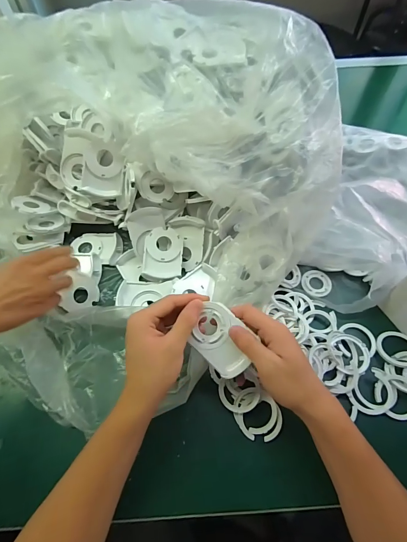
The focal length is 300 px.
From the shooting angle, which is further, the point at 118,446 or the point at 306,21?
the point at 306,21

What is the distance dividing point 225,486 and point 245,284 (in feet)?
0.806

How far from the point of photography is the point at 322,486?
319mm

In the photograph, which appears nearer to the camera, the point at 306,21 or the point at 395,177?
the point at 306,21

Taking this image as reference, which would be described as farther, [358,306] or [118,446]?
[358,306]

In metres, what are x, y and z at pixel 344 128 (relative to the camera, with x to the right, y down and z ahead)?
(0.254, -0.256, 0.541)

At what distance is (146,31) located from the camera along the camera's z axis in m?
0.461

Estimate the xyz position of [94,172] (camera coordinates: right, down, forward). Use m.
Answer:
(-0.160, -0.144, 0.441)

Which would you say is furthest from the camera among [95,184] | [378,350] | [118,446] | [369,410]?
[95,184]

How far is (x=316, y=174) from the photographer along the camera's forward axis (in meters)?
0.372

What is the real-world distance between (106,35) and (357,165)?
0.443 meters

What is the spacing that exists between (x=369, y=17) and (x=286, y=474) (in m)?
1.956

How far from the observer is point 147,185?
458 mm

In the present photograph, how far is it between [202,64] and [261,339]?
407 millimetres

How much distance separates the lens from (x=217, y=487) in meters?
0.339

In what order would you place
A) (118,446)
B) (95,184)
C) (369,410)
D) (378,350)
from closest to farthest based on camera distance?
(118,446)
(369,410)
(378,350)
(95,184)

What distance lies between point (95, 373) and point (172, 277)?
165mm

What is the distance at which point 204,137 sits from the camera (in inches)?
15.33

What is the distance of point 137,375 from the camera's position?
296 millimetres

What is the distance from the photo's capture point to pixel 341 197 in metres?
0.425

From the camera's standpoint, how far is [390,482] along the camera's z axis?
282mm

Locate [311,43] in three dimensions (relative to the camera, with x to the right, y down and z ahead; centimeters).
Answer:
(14.0, -29.5, 39.1)

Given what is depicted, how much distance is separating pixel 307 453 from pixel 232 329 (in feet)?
0.551
